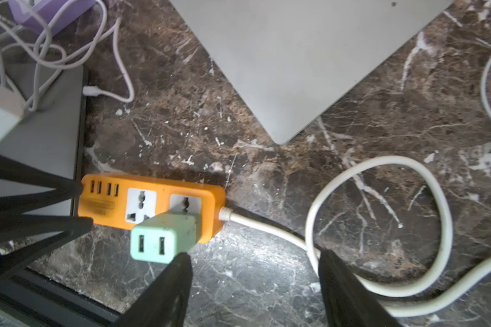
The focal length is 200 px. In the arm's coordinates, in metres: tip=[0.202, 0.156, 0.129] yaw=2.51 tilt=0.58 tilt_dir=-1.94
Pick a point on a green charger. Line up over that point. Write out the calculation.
Green charger: at (166, 235)
Going straight down, the gripper lands at: (274, 210)
Error right in the picture ≈ -0.078 m
Error up in the picture ≈ -0.007 m
Picture right, in the arm's axes = (cos(yaw), sin(yaw)) = (cos(2.51), sin(2.51)) = (-0.807, 0.590)
Picture up, in the arm's axes = (-sin(yaw), cos(yaw)) = (-0.590, -0.807)
Move = error right · picture right + error up · picture up = -0.078 · (-0.807, 0.590) + (-0.007) · (-0.590, -0.807) = (0.067, -0.040) m
Goal = tip + move = (0.202, 0.156) + (0.067, -0.040) = (0.269, 0.116) m
Length of the move = √(0.067² + (-0.040)²) = 0.078 m
Already lined up (within 0.02 m)? 0.078 ≥ 0.02, so no
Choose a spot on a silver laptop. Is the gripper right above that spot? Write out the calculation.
Silver laptop: at (296, 34)
Going straight down, the gripper lands at: (274, 210)
Error right in the picture ≈ 0.024 m
Error up in the picture ≈ 0.172 m
Picture right, in the arm's axes = (cos(yaw), sin(yaw)) = (cos(2.51), sin(2.51)) = (-0.807, 0.590)
Picture up, in the arm's axes = (-sin(yaw), cos(yaw)) = (-0.590, -0.807)
Move = error right · picture right + error up · picture up = 0.024 · (-0.807, 0.590) + 0.172 · (-0.590, -0.807) = (-0.121, -0.125) m
Goal = tip + move = (0.202, 0.156) + (-0.121, -0.125) = (0.081, 0.031) m
Length of the move = √((-0.121)² + (-0.125)²) = 0.174 m
Lined up (within 0.02 m)? 0.174 ≥ 0.02, so no
